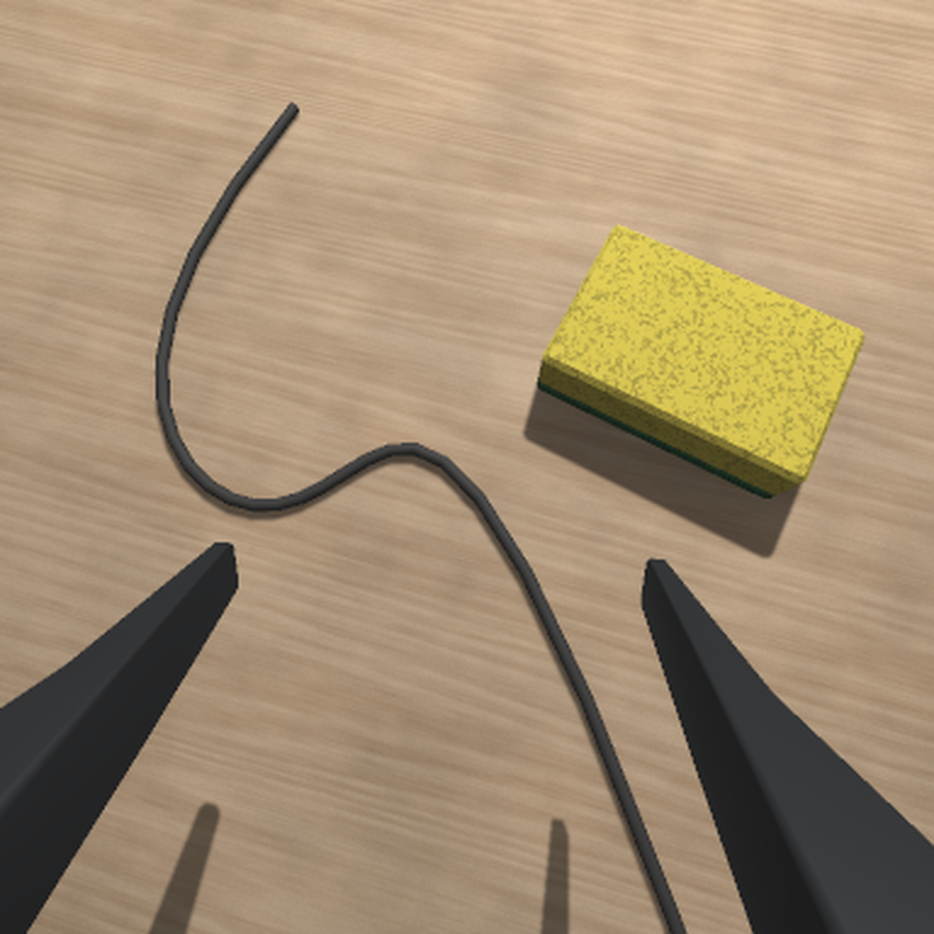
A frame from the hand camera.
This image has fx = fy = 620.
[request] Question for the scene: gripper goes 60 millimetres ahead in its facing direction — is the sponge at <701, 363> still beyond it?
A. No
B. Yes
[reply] B
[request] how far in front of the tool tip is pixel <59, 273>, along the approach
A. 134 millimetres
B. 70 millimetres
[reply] A
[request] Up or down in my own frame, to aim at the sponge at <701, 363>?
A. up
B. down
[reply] A
